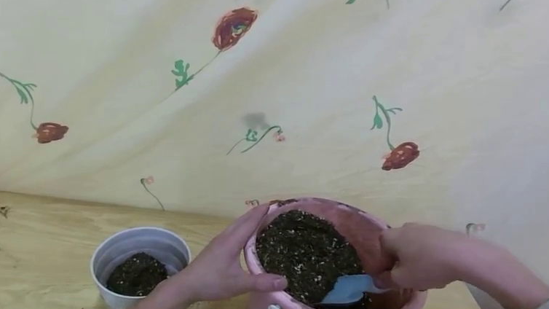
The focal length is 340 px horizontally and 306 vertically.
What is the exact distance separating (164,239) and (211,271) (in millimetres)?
158

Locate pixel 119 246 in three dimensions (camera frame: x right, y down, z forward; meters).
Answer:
(-0.225, 0.148, 0.472)

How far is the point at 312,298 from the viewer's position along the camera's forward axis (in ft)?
1.438

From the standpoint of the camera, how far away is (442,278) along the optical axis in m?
0.312

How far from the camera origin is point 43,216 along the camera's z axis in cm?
61.6

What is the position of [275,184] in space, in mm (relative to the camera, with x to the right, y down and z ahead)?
(0, 65, 665)

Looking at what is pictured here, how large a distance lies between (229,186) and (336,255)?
0.859 ft

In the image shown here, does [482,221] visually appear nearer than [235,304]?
No

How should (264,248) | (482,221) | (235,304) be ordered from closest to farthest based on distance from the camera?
(264,248) < (235,304) < (482,221)

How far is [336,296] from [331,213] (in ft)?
0.412

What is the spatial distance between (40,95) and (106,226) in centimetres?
28.4

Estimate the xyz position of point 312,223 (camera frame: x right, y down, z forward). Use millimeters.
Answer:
(54, 111, 504)

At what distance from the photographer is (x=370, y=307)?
1.641ft

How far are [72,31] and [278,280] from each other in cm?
47.4

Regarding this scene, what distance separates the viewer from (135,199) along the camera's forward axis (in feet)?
2.238

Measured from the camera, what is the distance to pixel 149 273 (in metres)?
0.495

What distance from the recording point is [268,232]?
0.466m

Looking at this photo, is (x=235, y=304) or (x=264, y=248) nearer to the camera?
(x=264, y=248)

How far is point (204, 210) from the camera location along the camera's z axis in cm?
71.4

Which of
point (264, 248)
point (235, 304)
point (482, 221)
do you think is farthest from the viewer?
point (482, 221)

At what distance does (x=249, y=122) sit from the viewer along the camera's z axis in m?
0.580

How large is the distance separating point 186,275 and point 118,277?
0.570 feet
